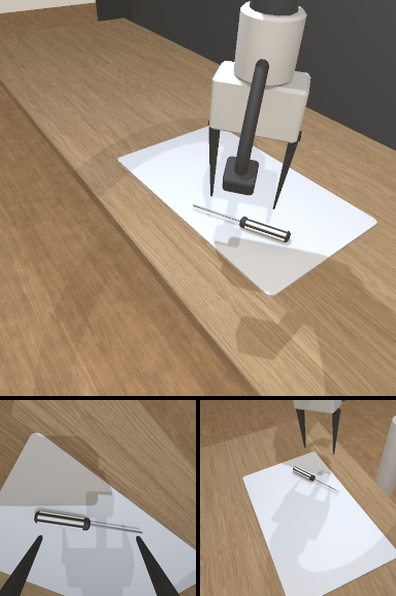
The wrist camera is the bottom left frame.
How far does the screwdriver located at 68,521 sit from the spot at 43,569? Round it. My estimate is 14 centimetres.
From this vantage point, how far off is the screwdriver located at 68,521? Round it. Its depth is about 19 centimetres.
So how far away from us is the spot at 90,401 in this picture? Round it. Estimated at 15 centimetres.
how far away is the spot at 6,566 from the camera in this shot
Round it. It's 25 centimetres away.
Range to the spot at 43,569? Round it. It's roughly 26 centimetres from the lens.
